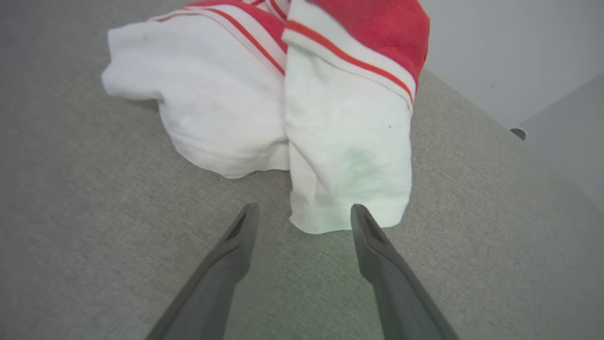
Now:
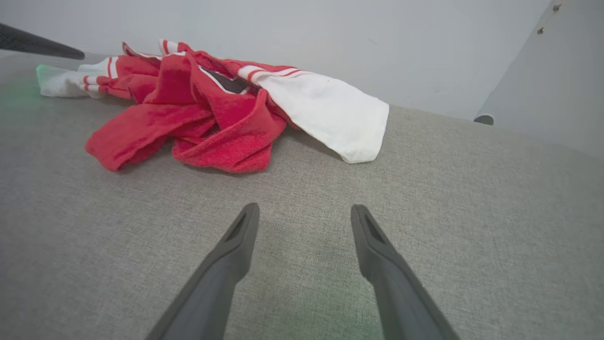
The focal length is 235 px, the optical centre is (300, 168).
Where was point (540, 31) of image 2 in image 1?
out of view
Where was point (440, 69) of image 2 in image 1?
[505, 65]
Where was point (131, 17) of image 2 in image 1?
out of view
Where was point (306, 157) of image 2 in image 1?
hidden
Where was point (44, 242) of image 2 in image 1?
[77, 103]
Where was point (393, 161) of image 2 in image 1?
[431, 145]
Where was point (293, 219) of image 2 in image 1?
hidden
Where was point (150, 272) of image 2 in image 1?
[183, 169]
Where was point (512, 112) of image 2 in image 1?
[546, 137]
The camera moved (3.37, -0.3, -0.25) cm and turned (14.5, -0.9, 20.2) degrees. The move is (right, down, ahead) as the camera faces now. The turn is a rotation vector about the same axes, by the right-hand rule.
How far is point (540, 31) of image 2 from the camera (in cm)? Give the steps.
Match in image 1: out of view, so can't triangulate
Depth ≈ 37.2 cm
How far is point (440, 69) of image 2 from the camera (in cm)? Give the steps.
Match in image 1: (505, 65)
Lens distortion: too large to triangulate
Depth ≈ 44.8 cm
